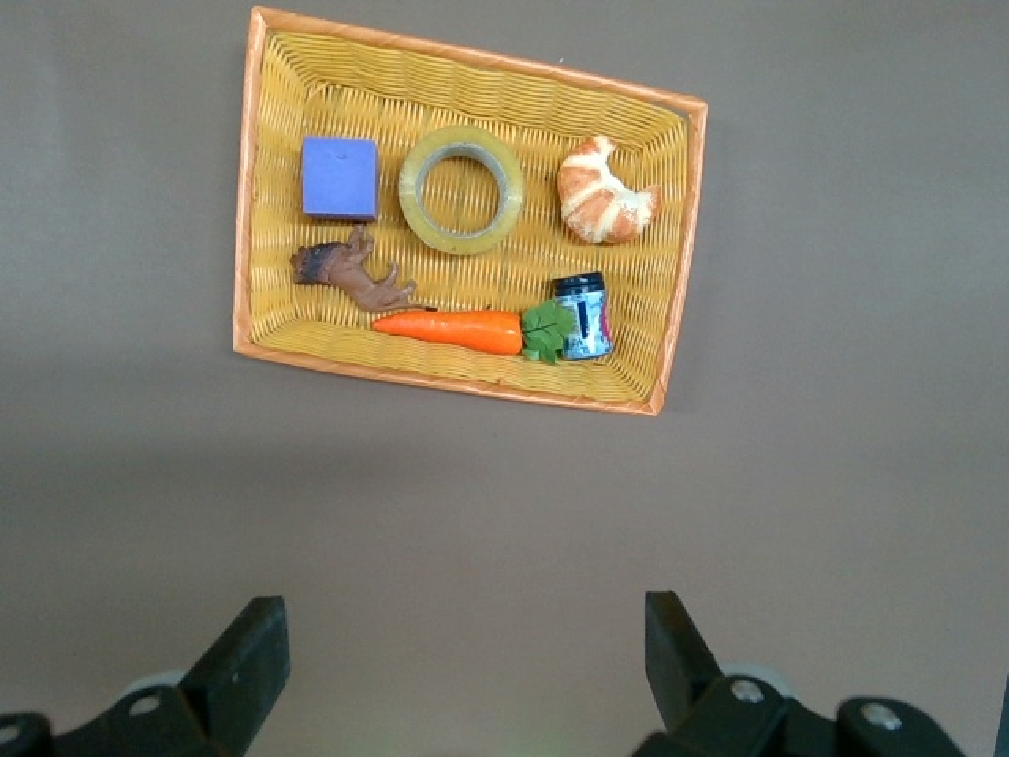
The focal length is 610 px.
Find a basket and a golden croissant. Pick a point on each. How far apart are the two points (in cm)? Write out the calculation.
Basket: pixel (320, 78), depth ≈ 54.3 cm
Golden croissant: pixel (601, 208), depth ≈ 55.2 cm
Gap across the image ≈ 27.8 cm
Depth gap = 55.2 - 54.3 = 0.9 cm
Straight-line distance = √(gap across the image² + depth gap²) = √(27.8² + 0.9²) = 27.8 cm
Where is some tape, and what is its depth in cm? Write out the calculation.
Position in the image: (470, 142)
Edges: (461, 126), (461, 254)
Apparent size = 254 - 126 = 128 px
True size ≈ 11.0 cm
Distance from the camera = focal length × true size / apparent size = 610 × 11.0 / 128 = 52.4 cm
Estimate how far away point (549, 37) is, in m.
0.58
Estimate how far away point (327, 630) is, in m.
0.63
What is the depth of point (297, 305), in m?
0.58
